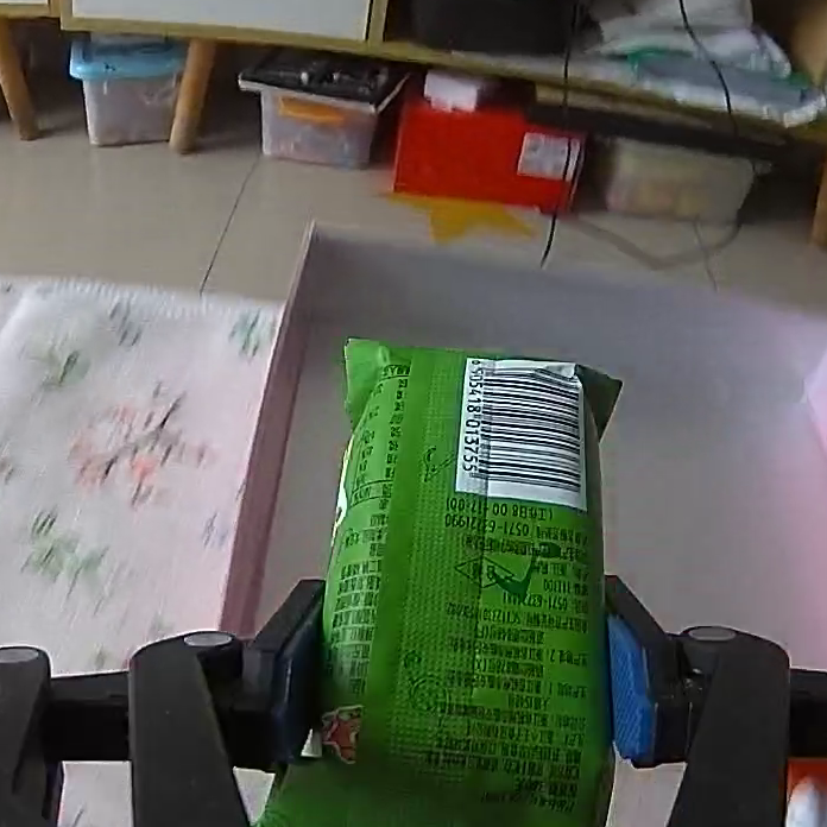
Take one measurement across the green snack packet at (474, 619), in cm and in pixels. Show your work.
True size ≈ 4.1 cm
Opposite edges: (322, 605), (604, 632)
Apparent size = √((604 − 322)² + (632 − 605)²) = 283 px
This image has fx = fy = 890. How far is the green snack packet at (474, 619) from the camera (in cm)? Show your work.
Distance from the camera = focal length × true size ÷ apparent size = 890 × 4.1 ÷ 283 = 12.9 cm
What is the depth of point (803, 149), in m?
1.11
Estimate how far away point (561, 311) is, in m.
0.40
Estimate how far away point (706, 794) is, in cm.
6.8
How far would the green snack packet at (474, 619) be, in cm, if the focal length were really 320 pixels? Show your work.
Distance from the camera = focal length × true size ÷ apparent size = 320 × 4.1 ÷ 283 = 4.6 cm
